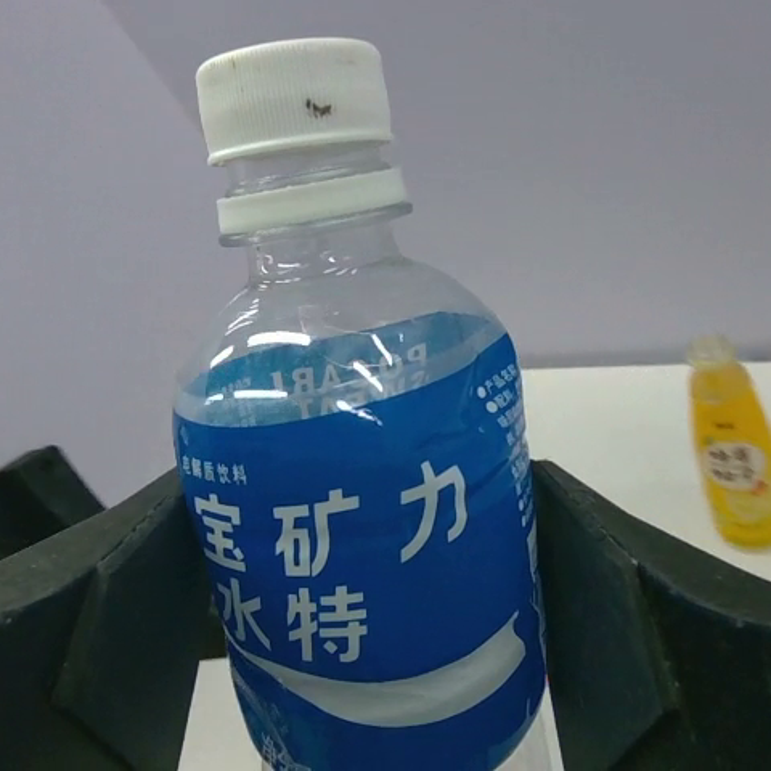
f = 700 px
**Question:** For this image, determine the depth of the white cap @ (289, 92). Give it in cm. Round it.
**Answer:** 11 cm.

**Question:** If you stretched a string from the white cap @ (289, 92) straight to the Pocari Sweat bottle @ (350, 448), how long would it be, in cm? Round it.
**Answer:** 6 cm.

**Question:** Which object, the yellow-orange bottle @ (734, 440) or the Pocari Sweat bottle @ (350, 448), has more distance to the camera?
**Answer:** The yellow-orange bottle.

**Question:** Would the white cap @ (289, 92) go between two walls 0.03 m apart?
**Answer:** Yes.

